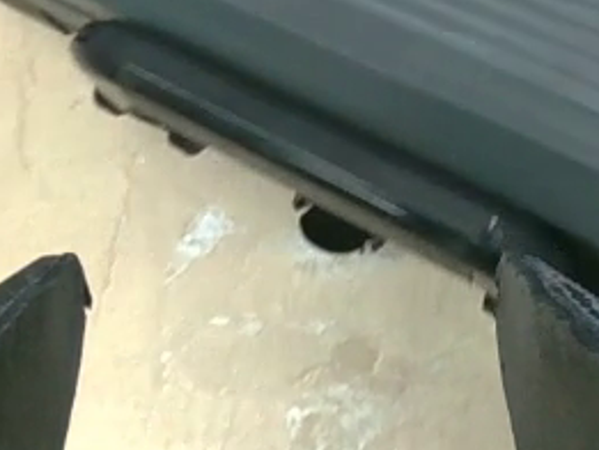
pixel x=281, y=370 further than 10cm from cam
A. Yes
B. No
A. Yes
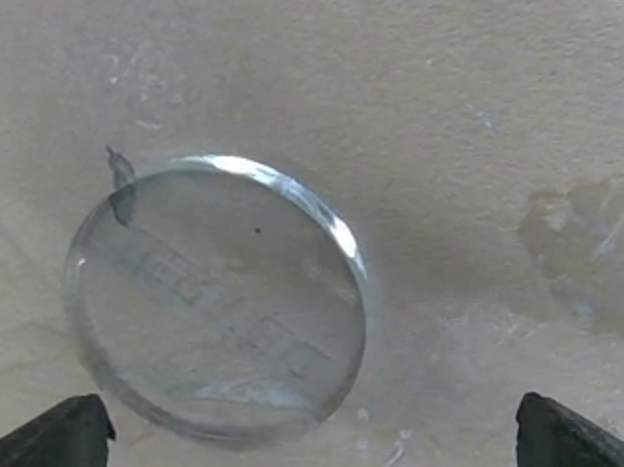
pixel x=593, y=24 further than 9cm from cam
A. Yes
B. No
A. Yes
